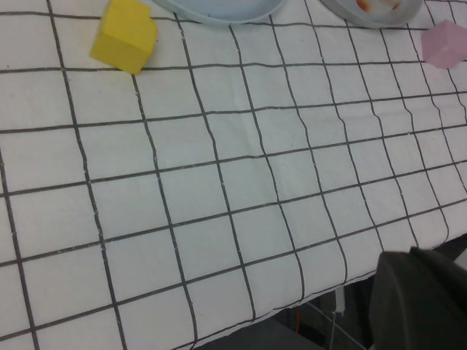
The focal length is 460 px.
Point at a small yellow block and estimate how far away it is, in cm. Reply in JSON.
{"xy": [126, 35], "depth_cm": 29.9}
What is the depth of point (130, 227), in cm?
30.2
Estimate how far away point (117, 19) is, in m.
0.300
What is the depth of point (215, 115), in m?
0.359
